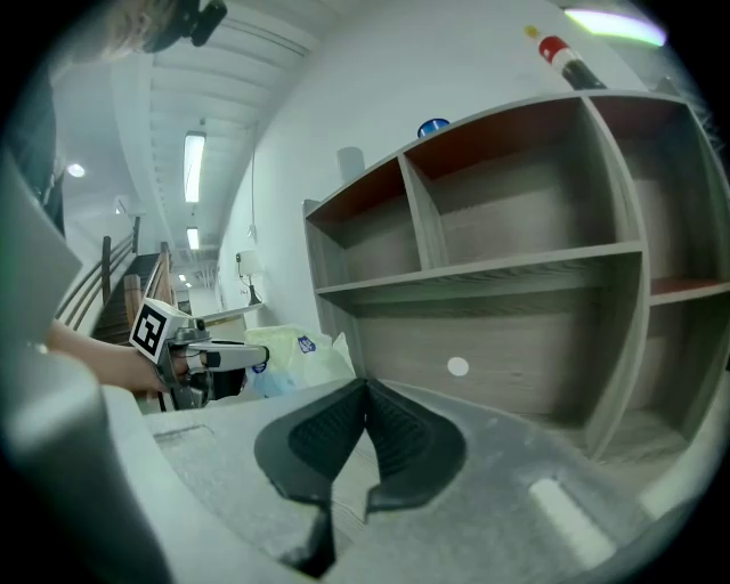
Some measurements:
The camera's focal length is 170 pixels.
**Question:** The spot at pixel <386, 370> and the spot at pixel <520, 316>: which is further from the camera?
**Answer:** The spot at pixel <386, 370> is more distant.

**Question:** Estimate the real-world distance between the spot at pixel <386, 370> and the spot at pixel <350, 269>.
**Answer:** They're about 12.9 inches apart.

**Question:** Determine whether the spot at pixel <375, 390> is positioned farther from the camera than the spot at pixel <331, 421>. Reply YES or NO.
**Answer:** YES

